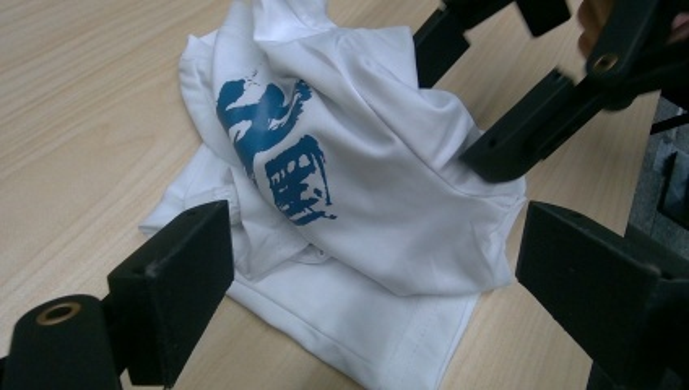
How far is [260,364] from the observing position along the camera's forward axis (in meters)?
0.142

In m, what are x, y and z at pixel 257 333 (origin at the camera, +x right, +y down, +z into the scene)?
(-0.036, 0.058, 0.147)

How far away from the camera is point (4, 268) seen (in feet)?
0.465

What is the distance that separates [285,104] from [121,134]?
0.094 meters

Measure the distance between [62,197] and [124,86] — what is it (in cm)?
6.8

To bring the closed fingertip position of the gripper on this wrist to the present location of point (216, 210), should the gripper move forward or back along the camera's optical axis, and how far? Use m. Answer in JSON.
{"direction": "back", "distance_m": 0.026}

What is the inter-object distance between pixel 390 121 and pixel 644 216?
141.8cm

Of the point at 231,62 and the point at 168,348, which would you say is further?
the point at 231,62

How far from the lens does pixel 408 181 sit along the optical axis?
0.134 m

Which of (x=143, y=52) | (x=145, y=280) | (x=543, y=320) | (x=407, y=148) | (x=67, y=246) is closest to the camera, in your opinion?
(x=145, y=280)

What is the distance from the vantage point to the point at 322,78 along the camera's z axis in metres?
0.128

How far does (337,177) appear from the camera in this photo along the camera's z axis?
0.138 m

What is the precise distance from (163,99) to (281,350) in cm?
14.4

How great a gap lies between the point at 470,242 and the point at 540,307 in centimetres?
6.0

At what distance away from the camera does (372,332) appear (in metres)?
0.154

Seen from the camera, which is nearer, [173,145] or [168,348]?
[168,348]

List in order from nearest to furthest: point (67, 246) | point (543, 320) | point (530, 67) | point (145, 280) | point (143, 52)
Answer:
point (145, 280), point (67, 246), point (543, 320), point (143, 52), point (530, 67)

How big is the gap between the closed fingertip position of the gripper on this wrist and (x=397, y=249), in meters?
0.044

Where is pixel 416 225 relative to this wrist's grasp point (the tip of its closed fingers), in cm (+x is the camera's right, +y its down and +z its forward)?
(2.0, 0.5, 3.3)

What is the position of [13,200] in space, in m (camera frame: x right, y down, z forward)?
(-0.145, 0.002, 0.154)

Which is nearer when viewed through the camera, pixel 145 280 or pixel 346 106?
pixel 145 280

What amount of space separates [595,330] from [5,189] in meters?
0.219

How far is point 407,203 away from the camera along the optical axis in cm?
14.0

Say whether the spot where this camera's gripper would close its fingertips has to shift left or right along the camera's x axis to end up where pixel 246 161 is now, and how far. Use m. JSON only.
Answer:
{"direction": "left", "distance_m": 0.051}

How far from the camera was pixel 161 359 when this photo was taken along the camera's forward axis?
67mm

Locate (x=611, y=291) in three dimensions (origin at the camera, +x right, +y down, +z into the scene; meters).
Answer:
(0.049, 0.018, 0.064)

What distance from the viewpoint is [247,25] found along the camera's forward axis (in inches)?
6.82
